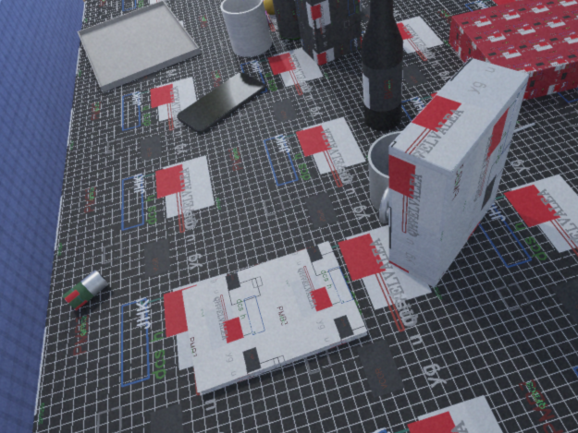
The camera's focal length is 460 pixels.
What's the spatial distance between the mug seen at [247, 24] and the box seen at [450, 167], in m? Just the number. 0.622
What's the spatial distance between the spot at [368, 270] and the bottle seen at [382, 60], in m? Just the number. 0.293
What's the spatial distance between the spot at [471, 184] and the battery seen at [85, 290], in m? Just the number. 0.490
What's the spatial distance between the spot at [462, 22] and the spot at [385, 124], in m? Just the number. 0.258
